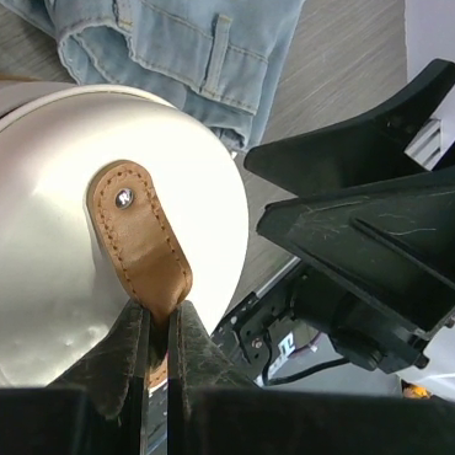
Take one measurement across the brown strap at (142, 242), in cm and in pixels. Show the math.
Real span ≈ 1.8 cm
Endpoints: (110, 257), (171, 230)
Span in pixels = √((171 - 110)² + (257 - 230)²) = 67 px
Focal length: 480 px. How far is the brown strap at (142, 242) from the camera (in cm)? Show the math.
Depth = focal length · real span / span in pixels = 480 · 1.8 / 67 = 12.9 cm
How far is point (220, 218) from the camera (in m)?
0.16
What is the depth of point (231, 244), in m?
0.16
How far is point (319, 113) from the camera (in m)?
0.48
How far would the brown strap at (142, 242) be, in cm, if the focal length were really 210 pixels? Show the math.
Depth = focal length · real span / span in pixels = 210 · 1.8 / 67 = 5.6 cm
